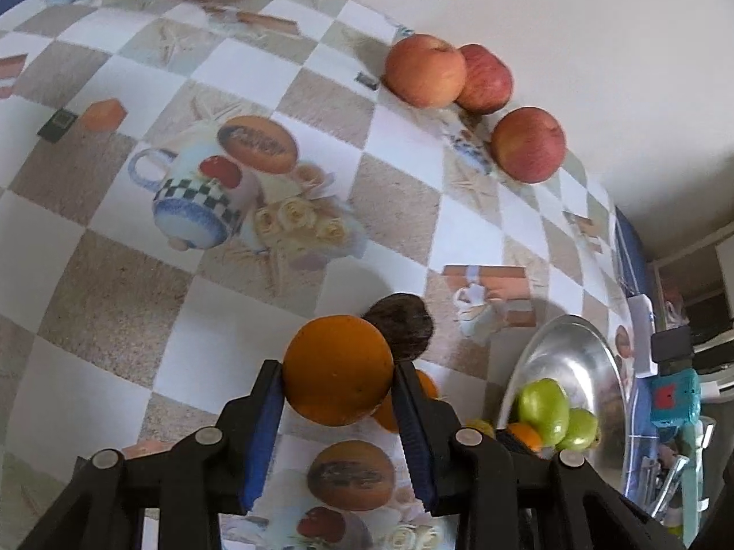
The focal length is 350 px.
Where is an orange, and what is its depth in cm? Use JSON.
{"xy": [339, 363], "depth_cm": 10.9}
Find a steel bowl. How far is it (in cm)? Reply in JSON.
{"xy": [565, 350], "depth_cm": 25.7}
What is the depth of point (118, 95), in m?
0.18
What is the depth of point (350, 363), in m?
0.11
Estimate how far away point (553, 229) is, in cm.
31.5
